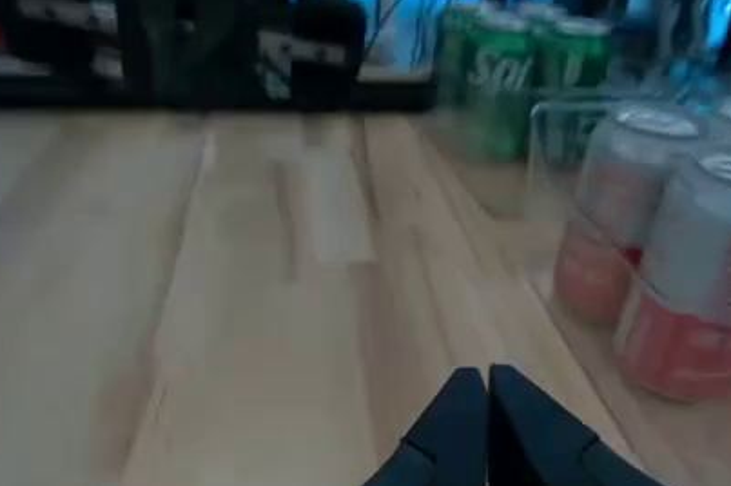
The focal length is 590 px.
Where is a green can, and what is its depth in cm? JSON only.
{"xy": [494, 126], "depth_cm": 55.0}
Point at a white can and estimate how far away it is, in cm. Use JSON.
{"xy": [648, 133], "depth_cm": 30.7}
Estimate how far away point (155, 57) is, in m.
0.28
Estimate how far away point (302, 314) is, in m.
0.36
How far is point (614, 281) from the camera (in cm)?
34.0
